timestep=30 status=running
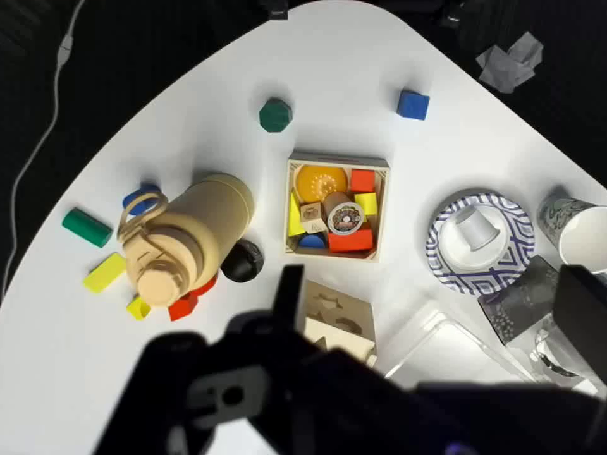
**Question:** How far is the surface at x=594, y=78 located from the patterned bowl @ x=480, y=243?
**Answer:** 1016 mm

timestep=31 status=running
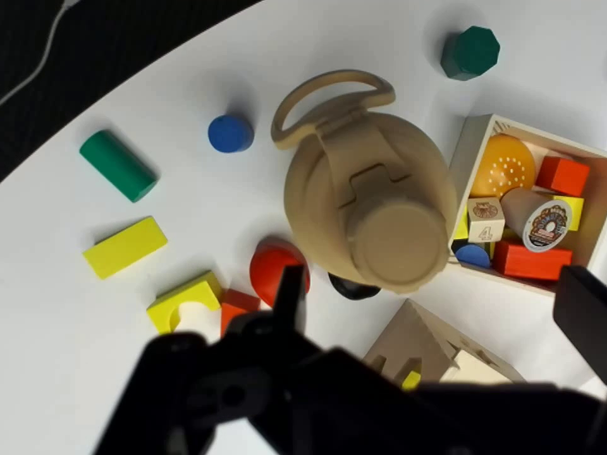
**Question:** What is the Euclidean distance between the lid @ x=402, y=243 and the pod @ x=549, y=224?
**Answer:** 267 mm

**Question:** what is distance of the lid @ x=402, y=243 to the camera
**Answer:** 179 mm

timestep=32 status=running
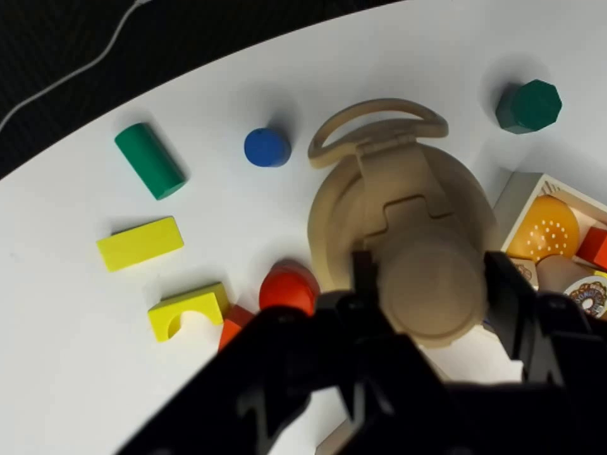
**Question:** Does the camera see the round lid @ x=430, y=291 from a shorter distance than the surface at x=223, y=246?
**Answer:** yes

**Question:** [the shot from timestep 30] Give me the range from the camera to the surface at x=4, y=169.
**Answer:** 1566 mm

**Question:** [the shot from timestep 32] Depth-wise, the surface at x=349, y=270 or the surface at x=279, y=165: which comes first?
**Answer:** the surface at x=349, y=270

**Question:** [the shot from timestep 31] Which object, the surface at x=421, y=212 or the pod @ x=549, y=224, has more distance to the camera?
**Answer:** the pod @ x=549, y=224

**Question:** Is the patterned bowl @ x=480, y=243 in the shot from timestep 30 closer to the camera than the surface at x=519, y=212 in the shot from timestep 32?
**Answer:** no

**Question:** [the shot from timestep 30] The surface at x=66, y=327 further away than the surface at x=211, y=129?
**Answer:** yes

